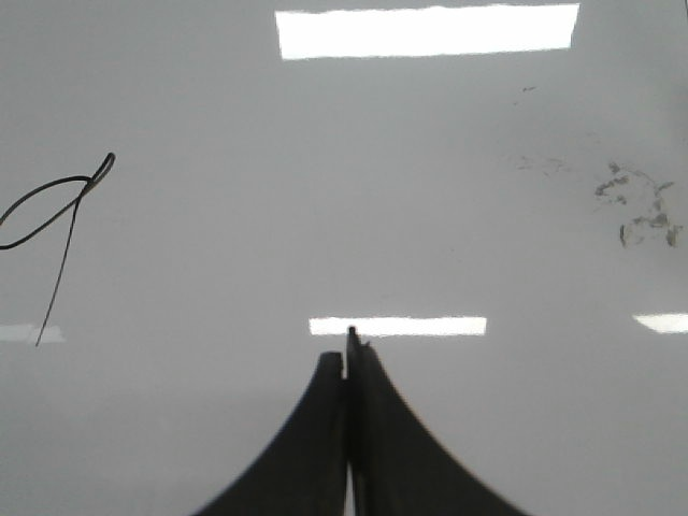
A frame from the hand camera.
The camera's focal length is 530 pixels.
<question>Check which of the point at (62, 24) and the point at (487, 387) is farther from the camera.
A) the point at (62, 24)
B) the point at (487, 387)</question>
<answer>A)</answer>
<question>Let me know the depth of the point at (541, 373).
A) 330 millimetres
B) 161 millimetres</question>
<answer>A)</answer>
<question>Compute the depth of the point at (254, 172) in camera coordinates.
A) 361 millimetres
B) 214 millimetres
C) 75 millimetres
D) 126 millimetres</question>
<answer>A)</answer>
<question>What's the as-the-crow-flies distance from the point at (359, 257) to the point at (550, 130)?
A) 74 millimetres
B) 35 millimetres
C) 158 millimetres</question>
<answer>C)</answer>
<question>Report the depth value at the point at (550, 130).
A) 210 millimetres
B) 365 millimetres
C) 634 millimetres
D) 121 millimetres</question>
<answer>B)</answer>
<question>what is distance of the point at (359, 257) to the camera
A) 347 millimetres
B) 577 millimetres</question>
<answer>A)</answer>
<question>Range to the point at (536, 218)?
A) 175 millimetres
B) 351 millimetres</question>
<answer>B)</answer>
